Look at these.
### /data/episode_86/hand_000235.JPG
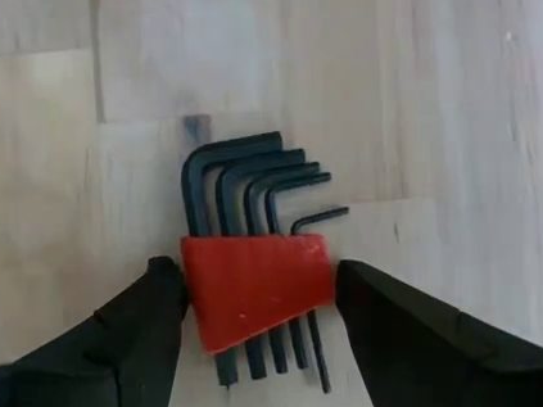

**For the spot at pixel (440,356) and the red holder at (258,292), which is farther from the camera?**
the red holder at (258,292)

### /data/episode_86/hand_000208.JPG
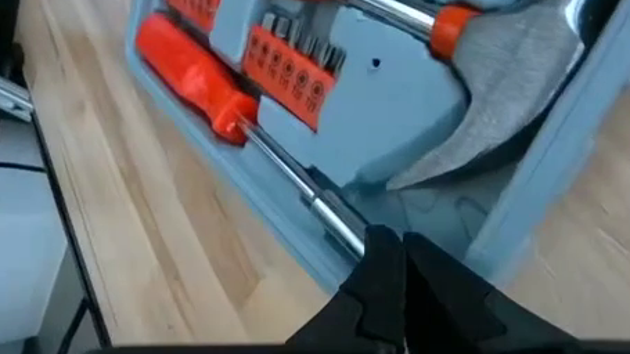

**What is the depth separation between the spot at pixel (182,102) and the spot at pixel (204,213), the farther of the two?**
3.6 centimetres

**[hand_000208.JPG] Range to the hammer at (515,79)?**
8.8 centimetres

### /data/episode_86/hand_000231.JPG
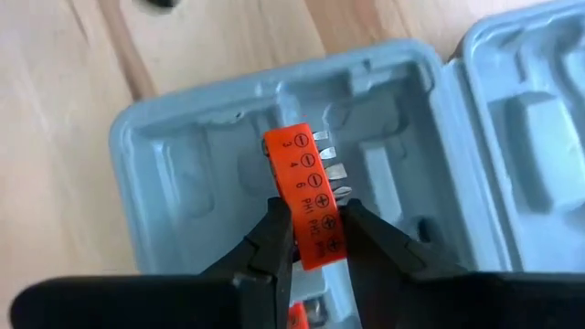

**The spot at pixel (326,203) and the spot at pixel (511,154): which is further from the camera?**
the spot at pixel (511,154)

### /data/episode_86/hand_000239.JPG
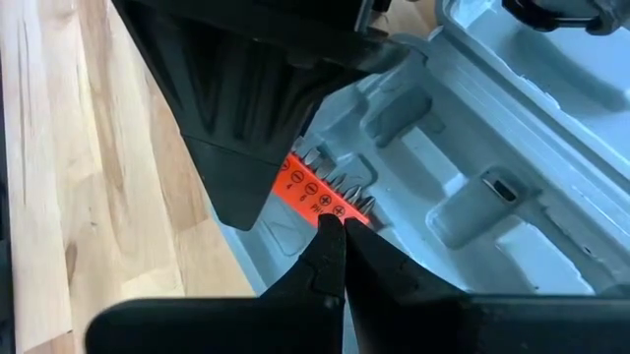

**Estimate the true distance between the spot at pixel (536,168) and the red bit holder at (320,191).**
8.3 centimetres

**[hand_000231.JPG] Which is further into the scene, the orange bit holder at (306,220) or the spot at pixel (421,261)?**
the orange bit holder at (306,220)

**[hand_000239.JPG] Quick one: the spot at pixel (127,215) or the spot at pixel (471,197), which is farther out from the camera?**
the spot at pixel (127,215)

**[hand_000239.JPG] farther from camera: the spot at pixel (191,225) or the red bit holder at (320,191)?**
the spot at pixel (191,225)

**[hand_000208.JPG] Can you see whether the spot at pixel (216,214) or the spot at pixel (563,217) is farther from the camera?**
the spot at pixel (216,214)

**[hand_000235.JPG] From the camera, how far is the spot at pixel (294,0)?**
10.4 centimetres

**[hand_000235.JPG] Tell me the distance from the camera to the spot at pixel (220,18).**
10.2 centimetres

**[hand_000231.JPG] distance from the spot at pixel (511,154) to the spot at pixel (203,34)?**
14.6 centimetres

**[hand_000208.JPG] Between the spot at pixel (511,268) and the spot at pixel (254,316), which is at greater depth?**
the spot at pixel (254,316)

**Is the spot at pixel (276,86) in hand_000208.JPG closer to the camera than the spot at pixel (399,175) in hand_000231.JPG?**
no

